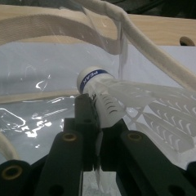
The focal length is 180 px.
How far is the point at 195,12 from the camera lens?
4.395ft

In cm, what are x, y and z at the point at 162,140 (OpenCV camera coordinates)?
(4.2, 2.8, 12.3)

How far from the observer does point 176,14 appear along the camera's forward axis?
4.760 ft

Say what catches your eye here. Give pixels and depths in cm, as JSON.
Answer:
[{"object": "shuttlecock", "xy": [130, 98], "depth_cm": 10.9}]

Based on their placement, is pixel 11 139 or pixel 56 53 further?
pixel 56 53

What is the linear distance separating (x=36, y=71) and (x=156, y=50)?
0.208 meters

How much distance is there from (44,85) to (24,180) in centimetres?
23.8

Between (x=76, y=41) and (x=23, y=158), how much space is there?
0.219 m

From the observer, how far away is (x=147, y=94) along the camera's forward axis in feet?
0.363

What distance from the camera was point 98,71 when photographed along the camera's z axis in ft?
0.521

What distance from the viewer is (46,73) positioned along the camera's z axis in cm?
28.3

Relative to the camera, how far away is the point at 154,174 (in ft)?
0.178

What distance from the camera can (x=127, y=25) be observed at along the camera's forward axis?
133 millimetres

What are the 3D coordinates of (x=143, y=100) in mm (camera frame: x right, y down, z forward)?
(25, 2, 105)

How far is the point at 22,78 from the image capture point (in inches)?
10.44

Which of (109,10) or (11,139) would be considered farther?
(11,139)

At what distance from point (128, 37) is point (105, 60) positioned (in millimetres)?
205

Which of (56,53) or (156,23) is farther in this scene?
(156,23)
